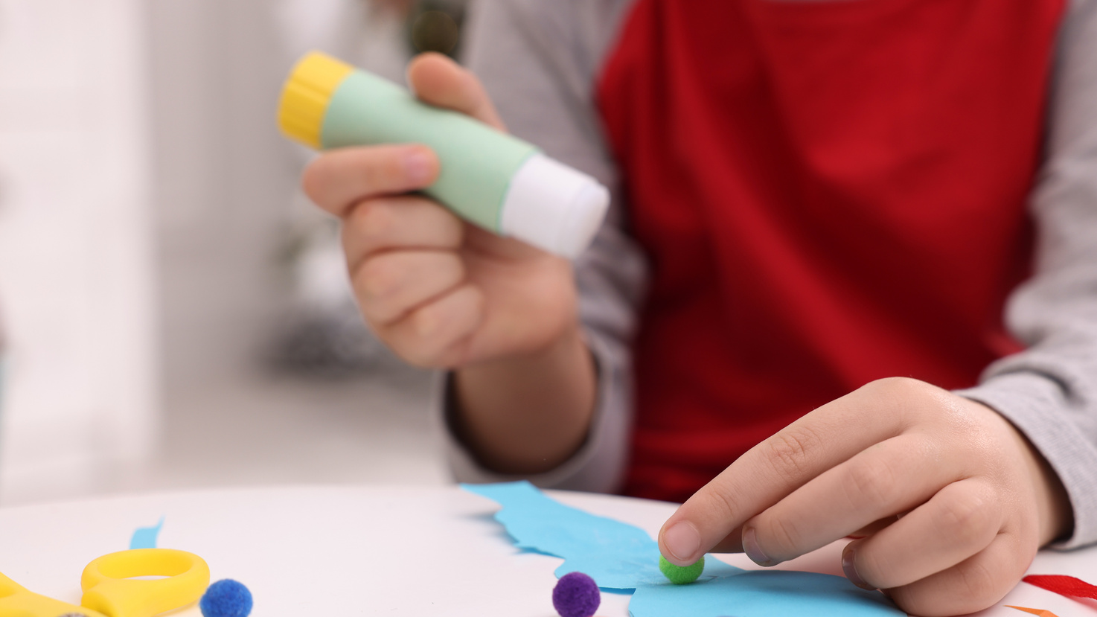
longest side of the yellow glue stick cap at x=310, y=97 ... 28 mm
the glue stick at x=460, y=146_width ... 25 mm
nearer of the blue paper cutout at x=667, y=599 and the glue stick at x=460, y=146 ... The blue paper cutout
